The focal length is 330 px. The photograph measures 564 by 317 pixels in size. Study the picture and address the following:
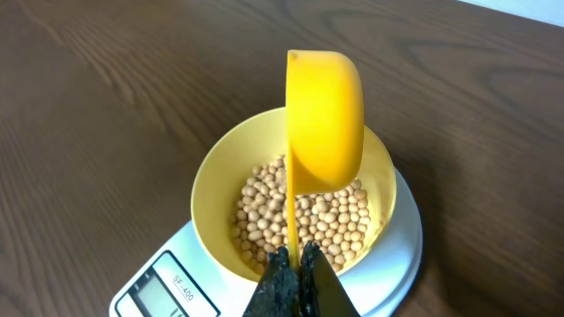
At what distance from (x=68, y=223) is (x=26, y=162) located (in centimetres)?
11.9

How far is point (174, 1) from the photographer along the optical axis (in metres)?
0.521

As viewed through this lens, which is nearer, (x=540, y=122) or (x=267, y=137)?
(x=267, y=137)

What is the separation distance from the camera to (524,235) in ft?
0.736

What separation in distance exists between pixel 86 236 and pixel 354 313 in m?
0.305

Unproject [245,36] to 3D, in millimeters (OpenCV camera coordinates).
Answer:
(-47, -158, 428)

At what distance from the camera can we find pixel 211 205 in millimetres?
207

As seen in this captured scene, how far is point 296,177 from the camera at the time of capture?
0.124m

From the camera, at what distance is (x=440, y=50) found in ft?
1.130

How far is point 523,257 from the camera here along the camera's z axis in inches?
8.52

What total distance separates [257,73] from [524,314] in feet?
1.058

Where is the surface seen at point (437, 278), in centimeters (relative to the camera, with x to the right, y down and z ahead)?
(10.7, 8.2, 21.9)

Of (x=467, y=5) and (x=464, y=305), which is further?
(x=467, y=5)

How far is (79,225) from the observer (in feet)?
0.997

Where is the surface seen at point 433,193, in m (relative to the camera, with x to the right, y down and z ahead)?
(0.120, 0.028, 0.255)

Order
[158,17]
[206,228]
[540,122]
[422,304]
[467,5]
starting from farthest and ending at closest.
[158,17] → [467,5] → [540,122] → [422,304] → [206,228]

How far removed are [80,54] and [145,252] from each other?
1.164ft

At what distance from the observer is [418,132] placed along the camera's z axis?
29.1cm

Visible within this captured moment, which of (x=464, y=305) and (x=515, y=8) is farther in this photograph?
(x=515, y=8)

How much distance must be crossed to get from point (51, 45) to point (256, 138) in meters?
0.469

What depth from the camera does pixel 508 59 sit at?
12.60 inches

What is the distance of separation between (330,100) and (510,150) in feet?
0.741

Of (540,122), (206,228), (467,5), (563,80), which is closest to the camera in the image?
(206,228)
